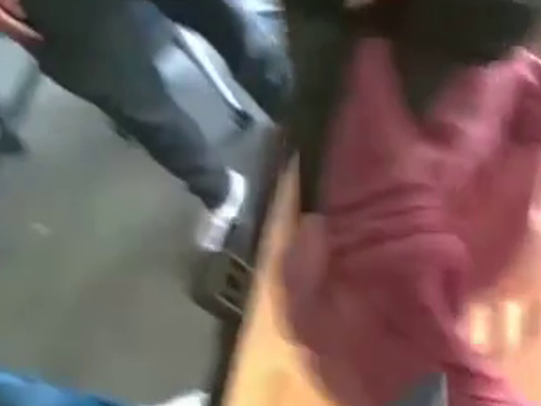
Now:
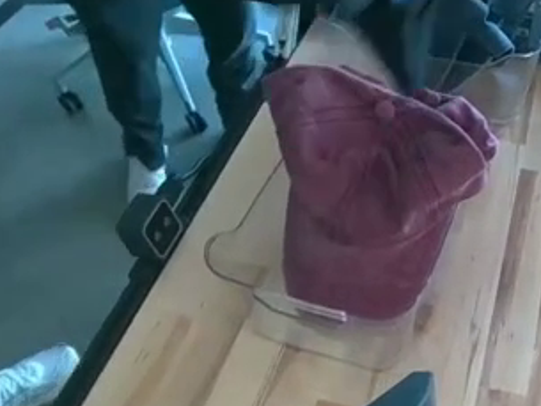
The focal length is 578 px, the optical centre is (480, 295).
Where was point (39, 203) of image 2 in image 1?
[126, 237]
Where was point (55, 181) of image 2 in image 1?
[134, 213]
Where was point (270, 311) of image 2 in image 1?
hidden
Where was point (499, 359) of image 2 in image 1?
out of view
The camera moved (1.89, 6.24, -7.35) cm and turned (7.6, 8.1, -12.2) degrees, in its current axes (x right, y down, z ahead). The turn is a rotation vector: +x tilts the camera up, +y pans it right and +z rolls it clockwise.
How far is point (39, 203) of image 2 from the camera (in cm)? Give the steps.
Match in image 1: (126, 237)
Lens distortion: too large to triangulate
Depth ≈ 160.4 cm
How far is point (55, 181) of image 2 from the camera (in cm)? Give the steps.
Match in image 1: (134, 213)
Lens distortion: too large to triangulate
Depth ≈ 165.2 cm
